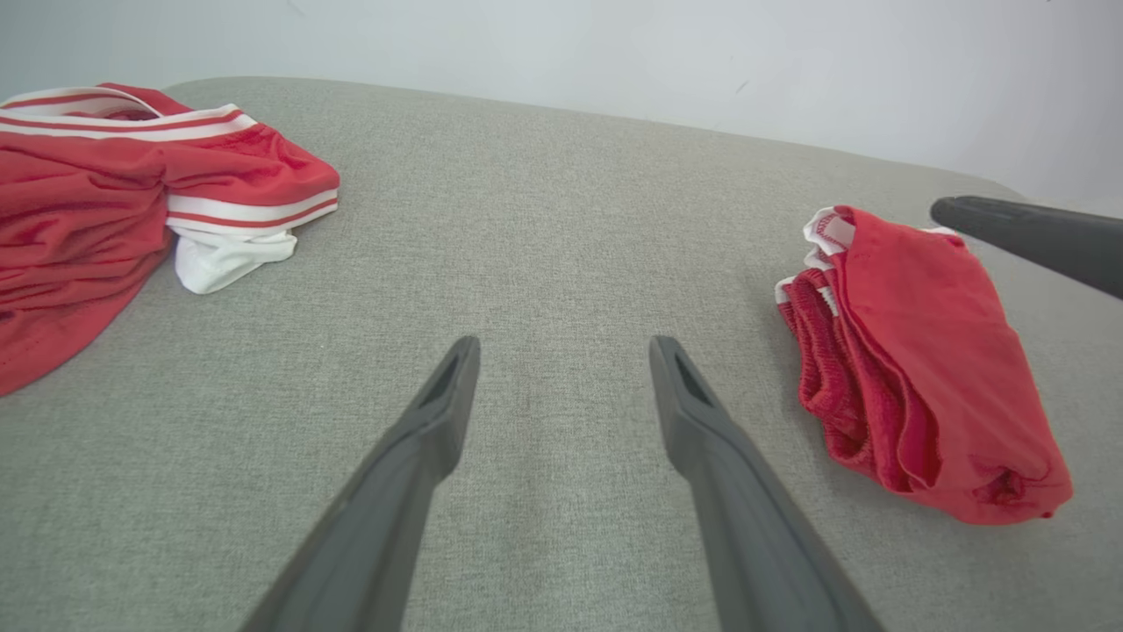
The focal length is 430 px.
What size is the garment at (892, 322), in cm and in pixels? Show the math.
Physical size ≈ 15.8 cm
Endpoints: (849, 207), (966, 520)
Size in pixels = sqrt((966 - 849)^2 + (520 - 207)^2) = 334 px
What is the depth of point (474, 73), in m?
0.541
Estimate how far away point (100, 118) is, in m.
0.212
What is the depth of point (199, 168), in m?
0.198
